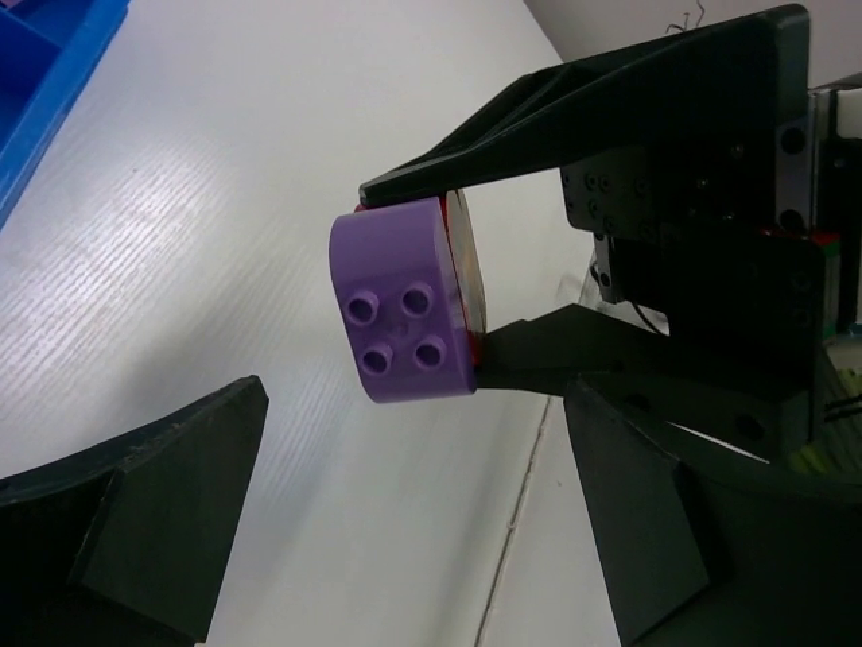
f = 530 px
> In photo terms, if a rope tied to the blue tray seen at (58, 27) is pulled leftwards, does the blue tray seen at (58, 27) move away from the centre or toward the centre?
away from the centre
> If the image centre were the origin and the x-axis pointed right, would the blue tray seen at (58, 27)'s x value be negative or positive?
negative
